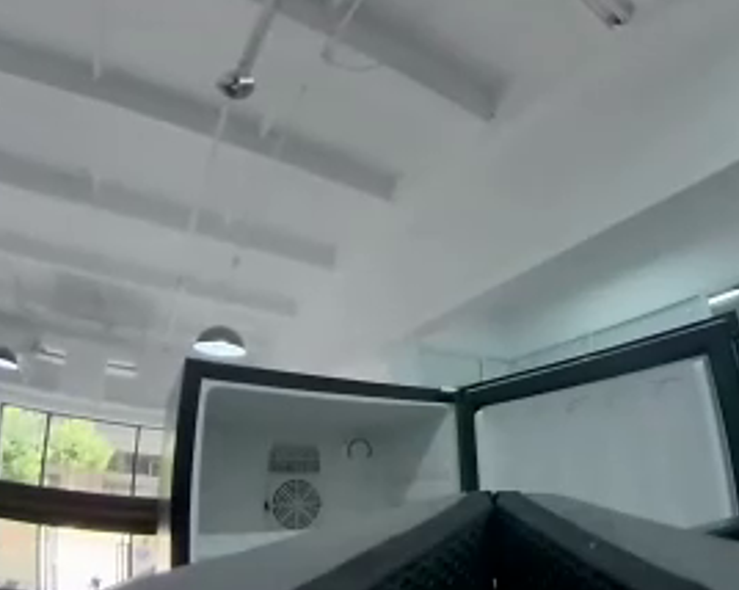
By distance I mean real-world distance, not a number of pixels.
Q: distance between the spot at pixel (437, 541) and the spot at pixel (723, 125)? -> about 3.77 m
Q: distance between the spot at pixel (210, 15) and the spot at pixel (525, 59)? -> about 3.46 m
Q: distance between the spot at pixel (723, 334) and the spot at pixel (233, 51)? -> about 5.20 m
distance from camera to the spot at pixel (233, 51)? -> about 4.38 m
